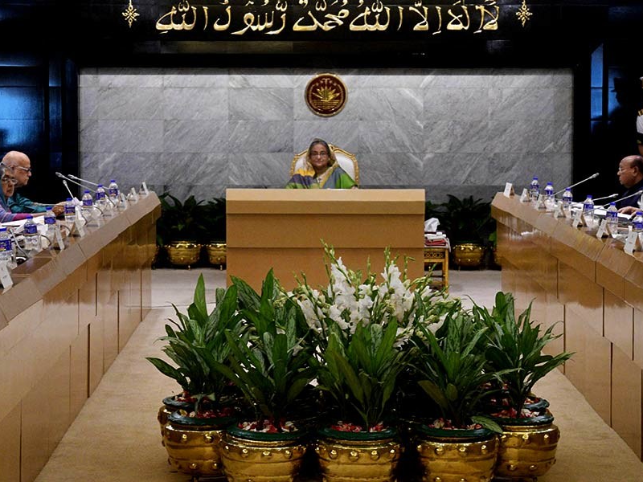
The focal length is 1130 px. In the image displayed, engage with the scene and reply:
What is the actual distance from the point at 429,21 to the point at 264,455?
7.96 m

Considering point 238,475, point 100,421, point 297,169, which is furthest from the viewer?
point 297,169

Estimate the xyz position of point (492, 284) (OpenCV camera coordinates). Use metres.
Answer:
(1.62, 0.42, 10.75)

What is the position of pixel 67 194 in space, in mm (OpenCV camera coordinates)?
(-2585, -478, 11470)

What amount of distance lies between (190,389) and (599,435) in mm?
2000

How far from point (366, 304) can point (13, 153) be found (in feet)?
16.2

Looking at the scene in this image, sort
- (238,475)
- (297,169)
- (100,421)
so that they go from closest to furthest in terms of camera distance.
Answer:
(238,475)
(100,421)
(297,169)

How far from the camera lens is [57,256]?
5.27 meters

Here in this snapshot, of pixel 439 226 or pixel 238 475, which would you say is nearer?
pixel 238 475

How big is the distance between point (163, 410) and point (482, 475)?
1.31m

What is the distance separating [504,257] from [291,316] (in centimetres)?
487

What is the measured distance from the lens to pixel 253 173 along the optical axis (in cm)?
1207

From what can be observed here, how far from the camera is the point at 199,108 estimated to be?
12024 mm

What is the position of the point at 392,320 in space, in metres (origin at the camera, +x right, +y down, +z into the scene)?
(0.26, 0.30, 4.22)

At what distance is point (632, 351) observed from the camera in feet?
16.3

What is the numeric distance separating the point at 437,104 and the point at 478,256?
67.1 inches

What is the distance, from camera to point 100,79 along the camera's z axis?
11.9 meters

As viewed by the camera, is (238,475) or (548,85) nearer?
(238,475)

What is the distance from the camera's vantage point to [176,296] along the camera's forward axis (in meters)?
9.91

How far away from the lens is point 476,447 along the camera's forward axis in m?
4.02

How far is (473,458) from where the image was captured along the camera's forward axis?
402 cm

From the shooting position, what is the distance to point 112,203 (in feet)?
26.0
